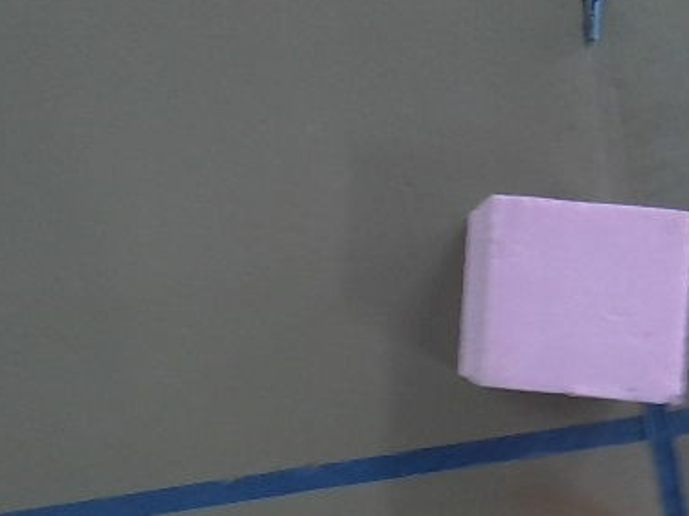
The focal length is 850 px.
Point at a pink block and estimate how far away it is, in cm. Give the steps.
Position in the image: (576, 285)
Endpoints: (569, 393), (585, 204)
Span in the image = √((585 − 569)² + (393 − 204)²) = 190 px
Physical span ≈ 5.8 cm
Distance = focal length × physical span ÷ span in the image = 850 × 5.8 ÷ 190 = 25.9 cm
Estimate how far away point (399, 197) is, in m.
0.320
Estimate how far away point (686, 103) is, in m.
0.318
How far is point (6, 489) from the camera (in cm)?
32.4
